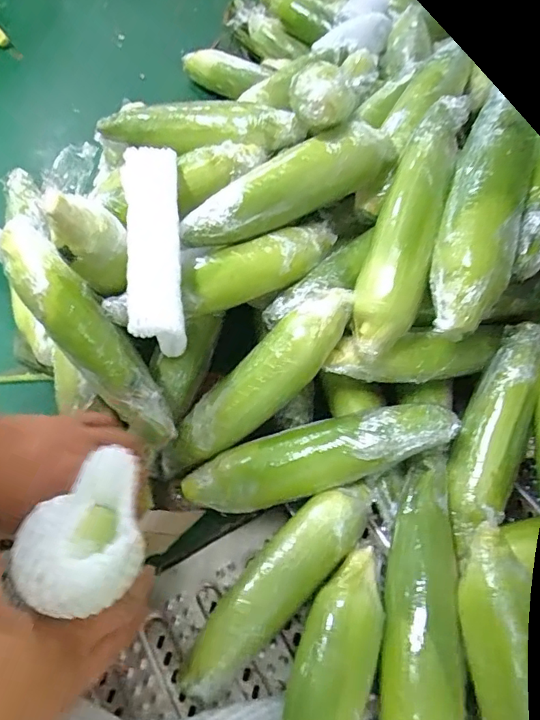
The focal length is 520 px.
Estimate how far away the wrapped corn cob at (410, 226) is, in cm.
43.3
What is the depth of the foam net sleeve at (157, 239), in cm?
44.9
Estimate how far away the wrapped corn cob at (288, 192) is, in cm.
46.2
